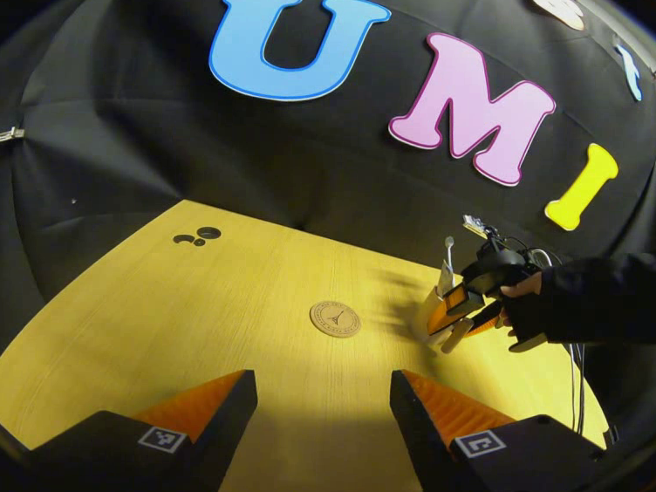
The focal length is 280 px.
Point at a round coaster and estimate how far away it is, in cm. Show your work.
Position in the image: (334, 318)
Edge pixels: (309, 313), (361, 325)
Span in pixels = √((361 - 309)² + (325 - 313)²) = 53 px
True span ≈ 9.3 cm
Distance from the camera = focal length × true span / span in pixels = 280 × 9.3 / 53 = 49.1 cm
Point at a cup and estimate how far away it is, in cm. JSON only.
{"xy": [422, 319], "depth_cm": 47.2}
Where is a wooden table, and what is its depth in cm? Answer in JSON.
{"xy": [163, 324], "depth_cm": 32.6}
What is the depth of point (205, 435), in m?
0.079
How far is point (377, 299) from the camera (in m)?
0.553
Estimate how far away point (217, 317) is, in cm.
38.0
